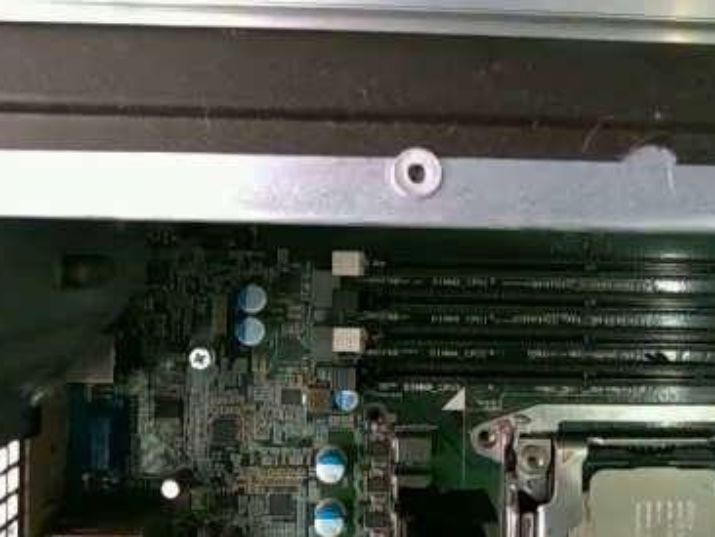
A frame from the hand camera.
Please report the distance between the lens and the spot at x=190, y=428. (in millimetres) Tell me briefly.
The estimated depth of the spot at x=190, y=428 from the camera is 224 millimeters.
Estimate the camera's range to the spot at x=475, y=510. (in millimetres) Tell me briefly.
The distance between the lens and the spot at x=475, y=510 is 145 millimeters.
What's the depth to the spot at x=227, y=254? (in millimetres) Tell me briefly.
The spot at x=227, y=254 has a depth from the camera of 224 millimeters.
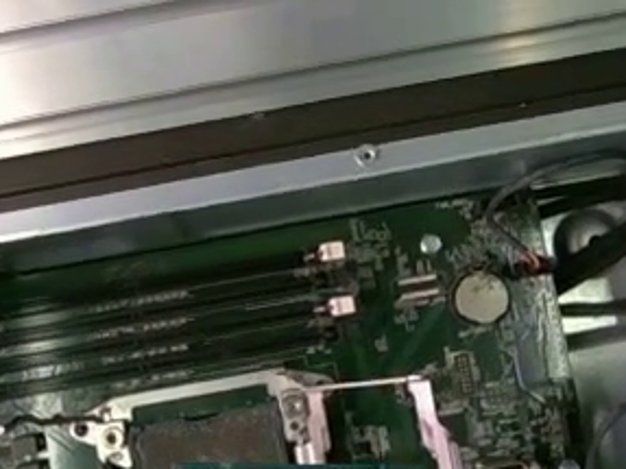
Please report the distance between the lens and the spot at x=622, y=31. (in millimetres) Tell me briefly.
The estimated depth of the spot at x=622, y=31 from the camera is 378 millimeters.
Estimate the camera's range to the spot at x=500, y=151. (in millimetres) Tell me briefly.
The distance between the lens and the spot at x=500, y=151 is 195 millimeters.
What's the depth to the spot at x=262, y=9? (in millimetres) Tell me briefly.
The spot at x=262, y=9 has a depth from the camera of 374 millimeters.
